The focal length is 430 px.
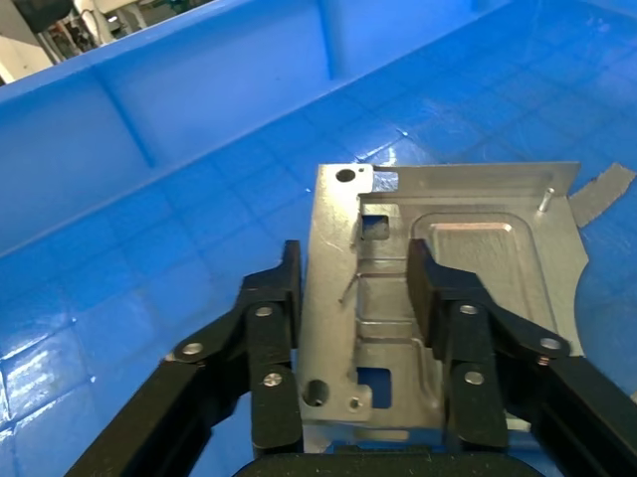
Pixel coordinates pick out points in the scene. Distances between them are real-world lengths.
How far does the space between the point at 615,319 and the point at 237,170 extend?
28.1 centimetres

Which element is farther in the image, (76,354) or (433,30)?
(433,30)

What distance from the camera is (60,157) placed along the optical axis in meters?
0.317

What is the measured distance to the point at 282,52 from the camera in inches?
14.33

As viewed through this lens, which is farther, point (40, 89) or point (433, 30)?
point (433, 30)

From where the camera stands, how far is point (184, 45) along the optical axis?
318 mm

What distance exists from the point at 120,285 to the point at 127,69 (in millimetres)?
152

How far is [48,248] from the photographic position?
0.334 metres

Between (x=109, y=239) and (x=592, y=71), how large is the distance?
0.433 m

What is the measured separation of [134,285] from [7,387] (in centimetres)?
9.0

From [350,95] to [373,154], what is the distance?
92 millimetres

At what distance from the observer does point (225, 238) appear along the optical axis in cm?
30.9

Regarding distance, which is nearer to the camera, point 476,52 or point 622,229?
point 622,229

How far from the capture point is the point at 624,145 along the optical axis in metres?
0.315

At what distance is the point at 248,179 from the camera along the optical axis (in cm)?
35.0

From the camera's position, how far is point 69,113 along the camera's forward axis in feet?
0.996

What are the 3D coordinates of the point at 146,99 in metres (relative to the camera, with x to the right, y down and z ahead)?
(-0.128, -0.104, 0.326)

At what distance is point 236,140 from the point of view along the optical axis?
0.387 metres

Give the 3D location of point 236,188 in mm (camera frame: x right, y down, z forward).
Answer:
(-65, -40, 345)

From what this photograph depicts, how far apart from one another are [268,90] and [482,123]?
0.601ft

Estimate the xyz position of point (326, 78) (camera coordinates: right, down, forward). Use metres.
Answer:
(0.008, -0.149, 0.403)
